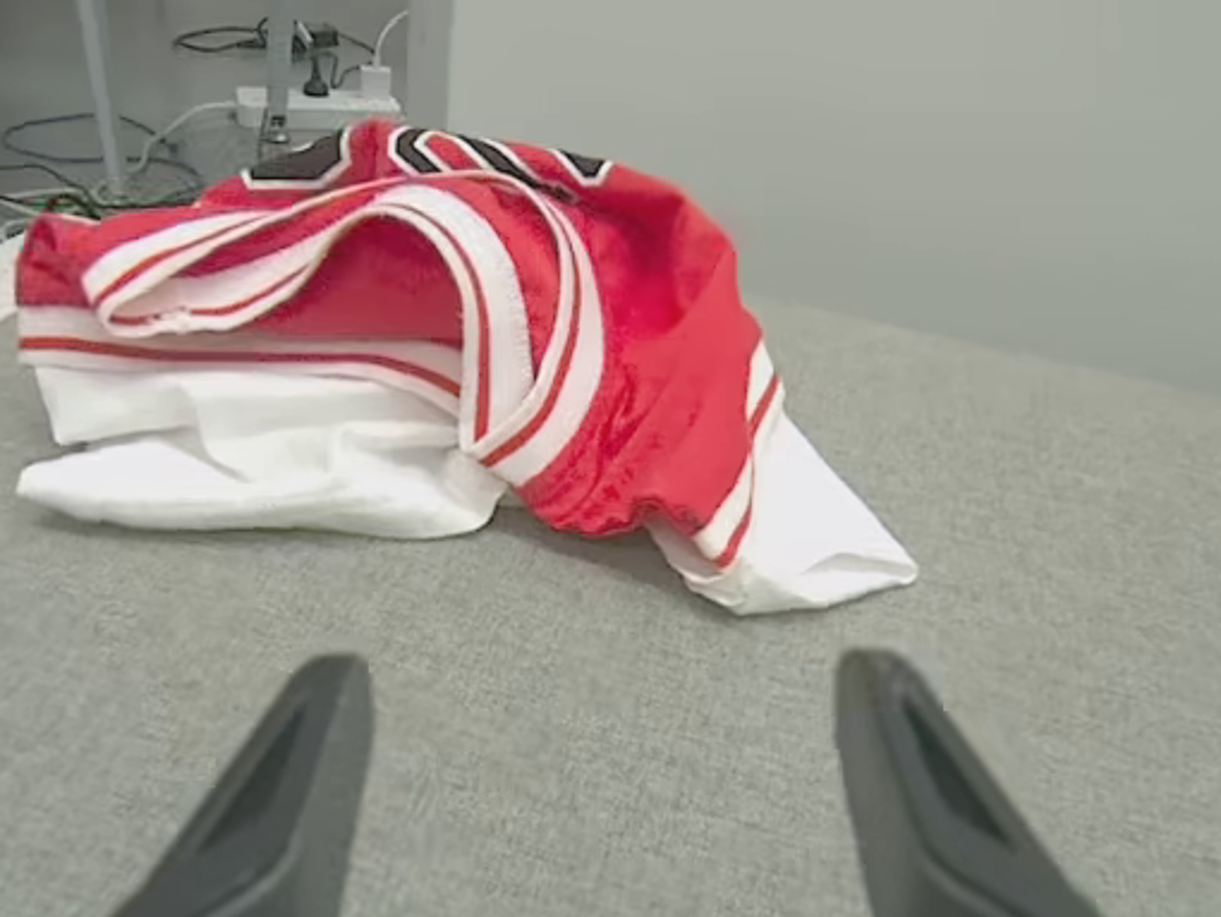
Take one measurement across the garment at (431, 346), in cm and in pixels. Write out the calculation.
Actual size ~ 21.2 cm
Edge pixels: (19, 289), (782, 396)
Size in pixels = sqrt((782 - 19)**2 + (396 - 289)**2) = 770 px
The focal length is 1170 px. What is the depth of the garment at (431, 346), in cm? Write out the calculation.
Depth = focal length * actual size / size in pixels = 1170 * 21.2 / 770 = 32.2 cm
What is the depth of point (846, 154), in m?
0.650
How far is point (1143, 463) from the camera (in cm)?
36.8
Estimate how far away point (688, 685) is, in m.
0.267
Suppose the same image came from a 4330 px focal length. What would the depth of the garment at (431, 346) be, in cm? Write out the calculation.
Depth = focal length * actual size / size in pixels = 4330 * 21.2 / 770 = 119.2 cm
